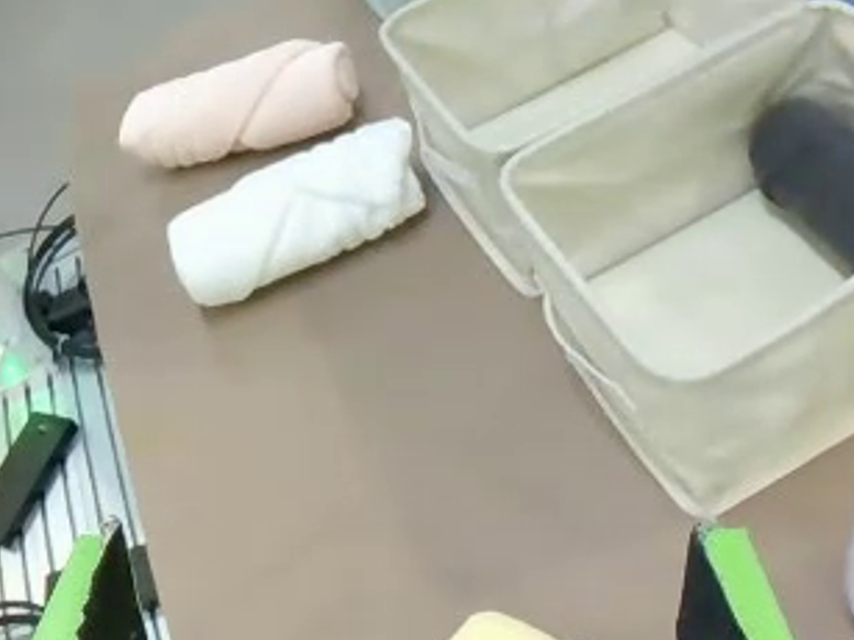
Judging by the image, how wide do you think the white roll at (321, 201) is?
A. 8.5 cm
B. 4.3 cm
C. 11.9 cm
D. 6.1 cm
A
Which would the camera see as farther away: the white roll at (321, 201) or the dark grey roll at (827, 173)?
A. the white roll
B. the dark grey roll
A
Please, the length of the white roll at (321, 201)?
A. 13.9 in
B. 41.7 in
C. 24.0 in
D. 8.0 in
D
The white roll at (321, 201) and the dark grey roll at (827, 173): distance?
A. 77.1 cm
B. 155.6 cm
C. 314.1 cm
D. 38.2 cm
D
